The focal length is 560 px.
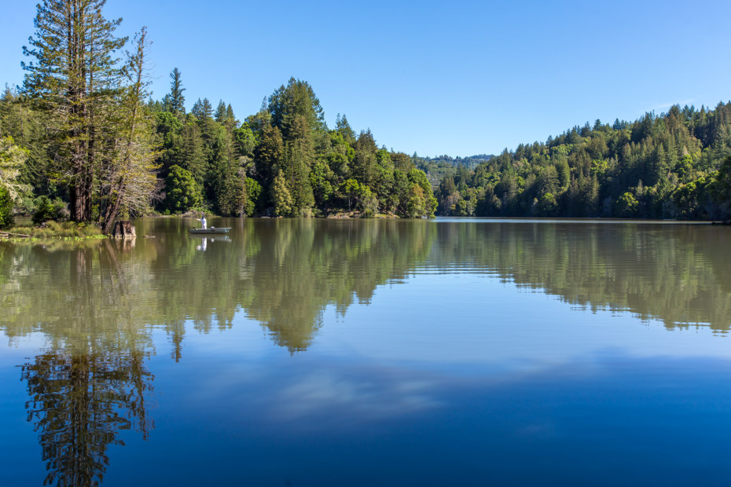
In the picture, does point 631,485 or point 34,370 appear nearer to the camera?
point 631,485

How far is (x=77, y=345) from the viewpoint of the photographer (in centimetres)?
827

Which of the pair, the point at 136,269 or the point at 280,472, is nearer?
the point at 280,472

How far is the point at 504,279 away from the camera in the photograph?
16.8 metres

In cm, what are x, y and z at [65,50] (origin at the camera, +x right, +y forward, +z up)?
(-1874, 3528, 1206)

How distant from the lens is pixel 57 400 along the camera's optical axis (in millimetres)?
5977

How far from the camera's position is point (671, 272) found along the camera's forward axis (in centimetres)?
1811

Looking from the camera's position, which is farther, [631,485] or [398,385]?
[398,385]

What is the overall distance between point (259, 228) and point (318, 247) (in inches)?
1085

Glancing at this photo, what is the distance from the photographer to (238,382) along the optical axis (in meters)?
6.68

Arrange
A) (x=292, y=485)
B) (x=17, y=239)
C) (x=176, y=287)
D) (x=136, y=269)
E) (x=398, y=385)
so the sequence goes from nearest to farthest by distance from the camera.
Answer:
(x=292, y=485) < (x=398, y=385) < (x=176, y=287) < (x=136, y=269) < (x=17, y=239)

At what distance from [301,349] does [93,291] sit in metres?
7.56

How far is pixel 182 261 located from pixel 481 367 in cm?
1620

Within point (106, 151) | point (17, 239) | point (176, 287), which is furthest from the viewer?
point (106, 151)

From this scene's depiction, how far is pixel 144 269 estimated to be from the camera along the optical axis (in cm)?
1828

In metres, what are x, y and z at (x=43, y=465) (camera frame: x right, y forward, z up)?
(-2.68, 4.70, -1.85)

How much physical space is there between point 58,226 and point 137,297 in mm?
24617

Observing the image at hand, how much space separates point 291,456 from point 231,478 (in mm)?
547

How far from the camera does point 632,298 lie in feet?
43.2

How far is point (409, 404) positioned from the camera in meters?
5.98

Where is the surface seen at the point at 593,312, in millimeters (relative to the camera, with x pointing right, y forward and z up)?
(4626, 11477, -1398)

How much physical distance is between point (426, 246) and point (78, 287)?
2101 centimetres

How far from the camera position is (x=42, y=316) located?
10422mm
